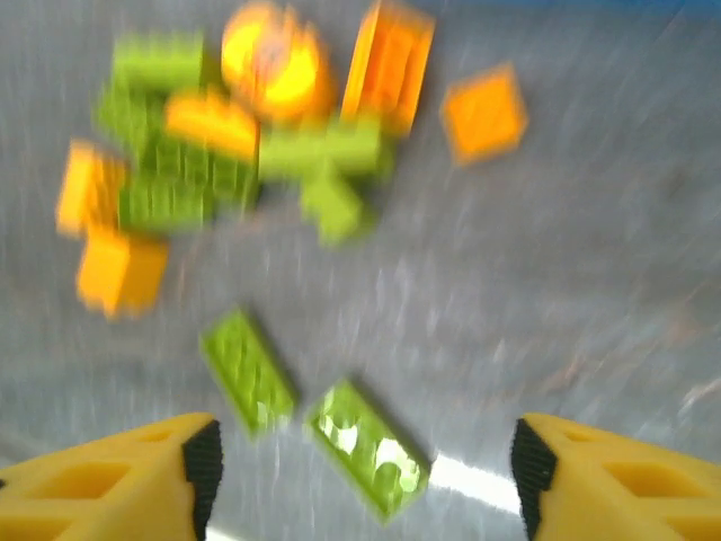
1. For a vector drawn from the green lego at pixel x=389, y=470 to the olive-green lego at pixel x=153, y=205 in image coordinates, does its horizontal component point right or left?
left
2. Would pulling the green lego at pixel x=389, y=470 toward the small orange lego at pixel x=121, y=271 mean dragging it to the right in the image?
no
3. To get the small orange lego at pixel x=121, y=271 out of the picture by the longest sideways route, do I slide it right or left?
right
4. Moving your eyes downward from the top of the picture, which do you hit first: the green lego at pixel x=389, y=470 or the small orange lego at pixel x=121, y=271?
the small orange lego
